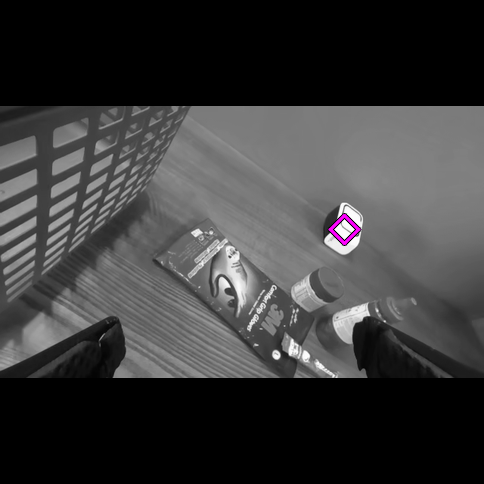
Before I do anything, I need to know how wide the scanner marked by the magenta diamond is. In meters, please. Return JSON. {"value_m": 0.110}
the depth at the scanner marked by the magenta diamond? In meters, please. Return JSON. {"value_m": 0.667}
